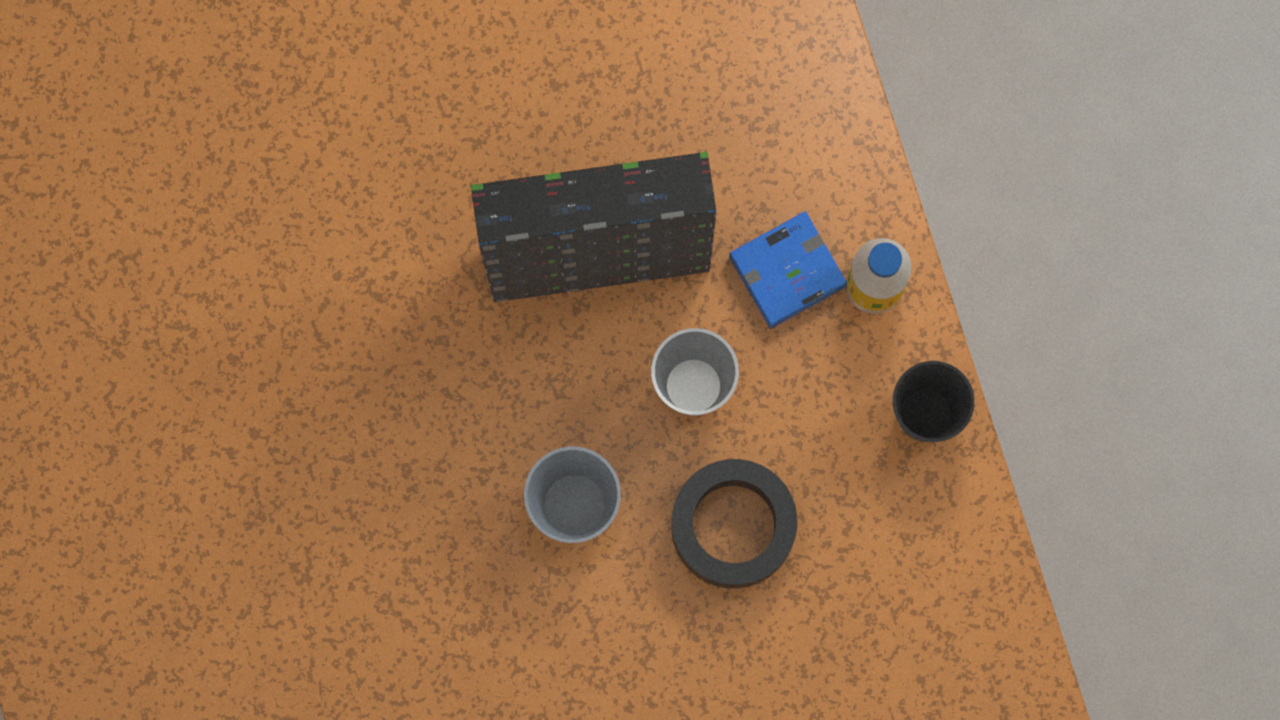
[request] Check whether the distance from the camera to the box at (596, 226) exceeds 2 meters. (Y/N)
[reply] Y
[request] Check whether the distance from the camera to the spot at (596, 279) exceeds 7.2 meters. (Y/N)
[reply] N
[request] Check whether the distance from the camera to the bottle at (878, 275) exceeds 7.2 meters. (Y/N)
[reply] N
